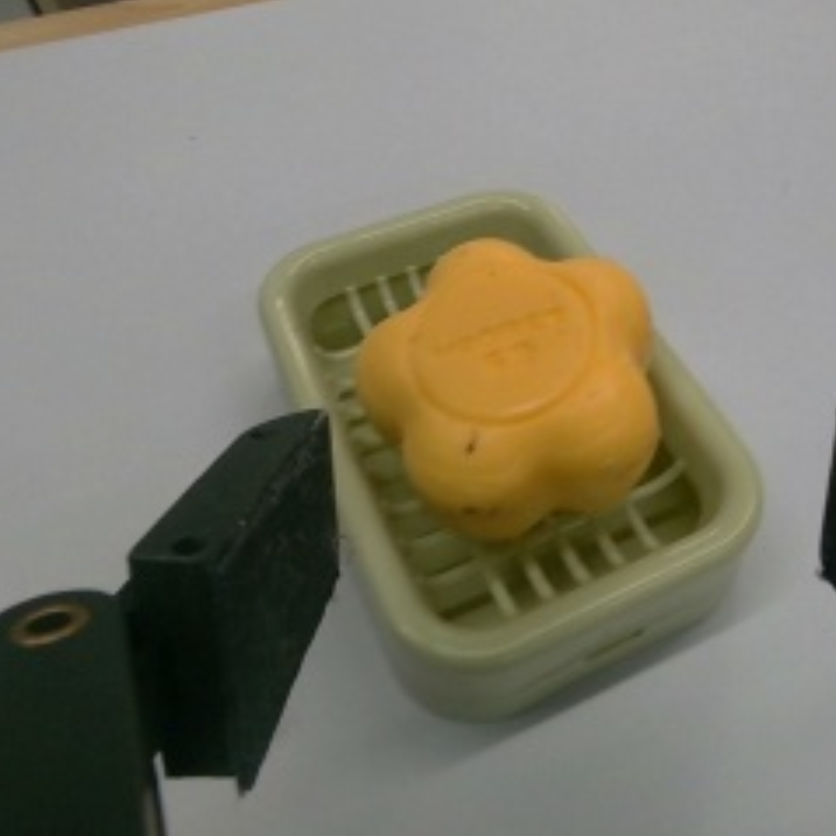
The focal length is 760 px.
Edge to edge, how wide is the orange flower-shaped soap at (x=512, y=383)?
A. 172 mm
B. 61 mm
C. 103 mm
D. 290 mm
B
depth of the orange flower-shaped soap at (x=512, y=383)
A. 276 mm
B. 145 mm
B
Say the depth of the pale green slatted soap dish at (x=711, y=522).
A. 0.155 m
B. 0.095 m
A
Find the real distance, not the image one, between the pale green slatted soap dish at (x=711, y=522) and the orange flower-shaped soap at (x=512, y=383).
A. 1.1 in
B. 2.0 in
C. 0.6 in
B
